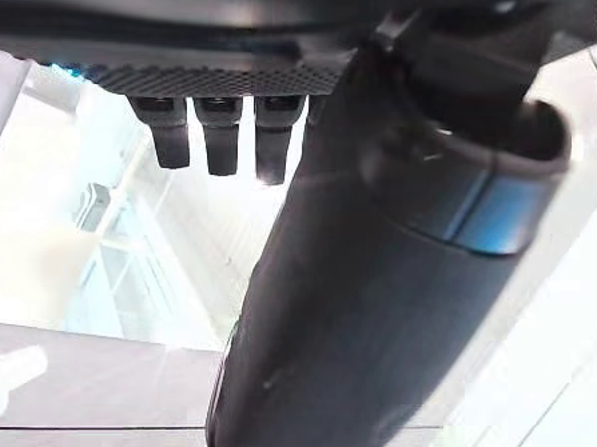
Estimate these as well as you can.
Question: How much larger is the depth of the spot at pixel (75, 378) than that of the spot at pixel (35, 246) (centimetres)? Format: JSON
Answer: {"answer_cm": 13.8}

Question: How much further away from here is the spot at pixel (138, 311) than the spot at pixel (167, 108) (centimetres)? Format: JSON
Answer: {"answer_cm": 53.1}

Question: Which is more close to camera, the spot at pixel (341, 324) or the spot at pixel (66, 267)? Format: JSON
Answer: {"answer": "spot at pixel (341, 324)"}

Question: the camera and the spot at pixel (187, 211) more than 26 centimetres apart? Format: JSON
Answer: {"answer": true}

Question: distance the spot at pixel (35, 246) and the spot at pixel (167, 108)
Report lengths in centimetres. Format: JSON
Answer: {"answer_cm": 50.7}

